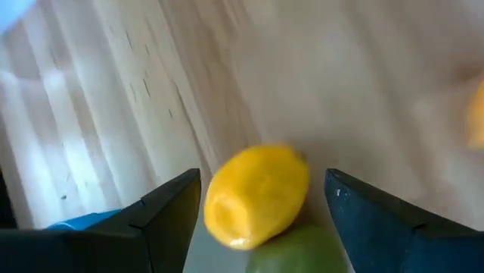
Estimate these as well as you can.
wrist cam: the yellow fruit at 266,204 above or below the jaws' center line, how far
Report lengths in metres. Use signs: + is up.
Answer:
-0.011
